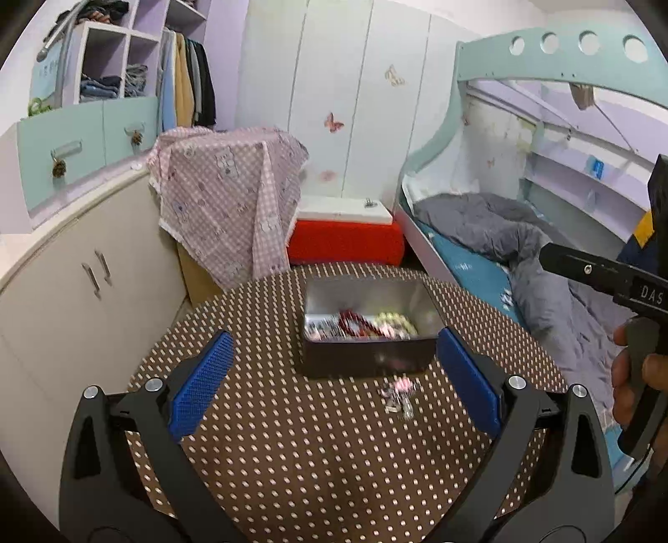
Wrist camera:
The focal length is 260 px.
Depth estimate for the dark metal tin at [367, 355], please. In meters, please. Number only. 0.230
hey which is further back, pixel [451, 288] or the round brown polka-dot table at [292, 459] pixel [451, 288]
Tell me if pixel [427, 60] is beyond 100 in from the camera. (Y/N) N
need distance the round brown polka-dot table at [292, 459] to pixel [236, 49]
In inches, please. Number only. 68.7
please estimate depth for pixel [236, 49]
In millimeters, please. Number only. 1061
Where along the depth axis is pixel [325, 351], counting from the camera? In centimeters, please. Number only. 22.2
